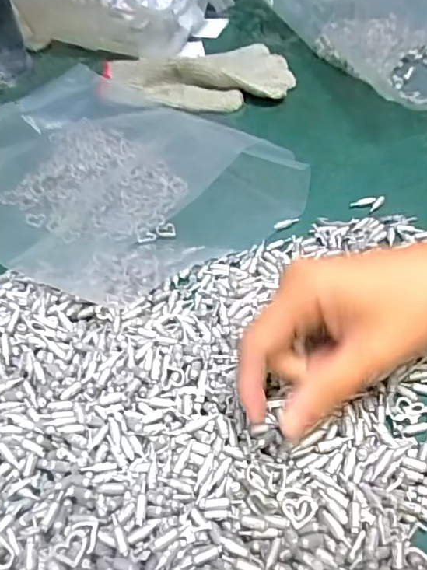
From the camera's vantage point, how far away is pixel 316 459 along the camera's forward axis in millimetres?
248

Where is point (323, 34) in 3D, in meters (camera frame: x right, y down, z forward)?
(0.119, -0.261, 0.602)

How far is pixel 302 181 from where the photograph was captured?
39.3 centimetres

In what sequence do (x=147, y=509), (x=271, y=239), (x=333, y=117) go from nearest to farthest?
(x=147, y=509)
(x=271, y=239)
(x=333, y=117)

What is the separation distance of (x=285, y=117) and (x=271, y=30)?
20.3cm

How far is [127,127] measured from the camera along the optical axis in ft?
1.643

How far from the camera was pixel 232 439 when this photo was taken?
257 millimetres

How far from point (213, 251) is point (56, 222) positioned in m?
0.131

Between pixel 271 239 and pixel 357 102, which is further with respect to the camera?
pixel 357 102

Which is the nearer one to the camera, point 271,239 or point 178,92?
point 271,239

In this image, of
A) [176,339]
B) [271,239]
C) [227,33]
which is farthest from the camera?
[227,33]

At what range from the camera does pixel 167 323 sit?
0.324m

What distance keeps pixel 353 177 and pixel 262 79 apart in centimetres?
16.5

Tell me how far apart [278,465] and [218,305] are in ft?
0.384

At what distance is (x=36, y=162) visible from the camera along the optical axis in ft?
1.581

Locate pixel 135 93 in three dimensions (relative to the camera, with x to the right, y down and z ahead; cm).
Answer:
(-7.8, -18.5, 55.2)

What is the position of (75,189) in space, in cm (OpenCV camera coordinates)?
(-11.2, -7.3, 43.3)

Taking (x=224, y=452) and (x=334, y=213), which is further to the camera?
(x=334, y=213)

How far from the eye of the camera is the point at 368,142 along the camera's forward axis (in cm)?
48.3

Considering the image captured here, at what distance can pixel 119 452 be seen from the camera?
0.258 m

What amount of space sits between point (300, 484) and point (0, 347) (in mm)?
191

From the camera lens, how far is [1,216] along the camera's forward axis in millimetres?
432

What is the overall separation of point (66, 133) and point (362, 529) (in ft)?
1.435
